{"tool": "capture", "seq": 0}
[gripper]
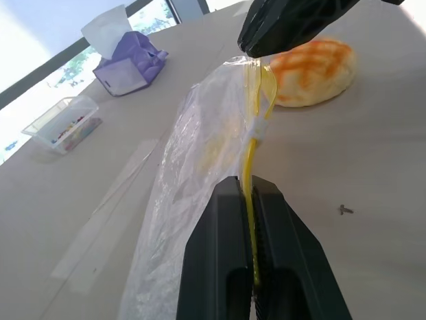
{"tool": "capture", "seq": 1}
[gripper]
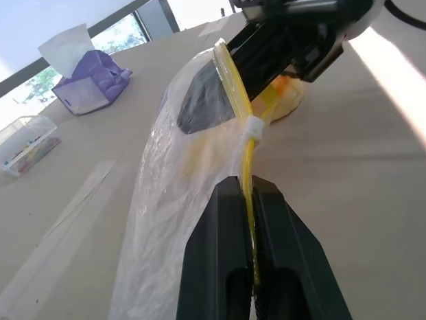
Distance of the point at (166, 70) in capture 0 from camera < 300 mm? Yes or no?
No.
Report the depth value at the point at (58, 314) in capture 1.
190 mm from the camera.
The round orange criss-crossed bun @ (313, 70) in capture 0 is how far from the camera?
It's about 240 mm away.
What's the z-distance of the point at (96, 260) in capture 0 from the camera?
Roughly 231 mm.
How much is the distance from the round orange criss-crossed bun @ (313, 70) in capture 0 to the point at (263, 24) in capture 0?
Somewhere around 140 mm.
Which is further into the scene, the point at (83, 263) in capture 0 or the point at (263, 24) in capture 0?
The point at (83, 263) in capture 0 is the farther one.
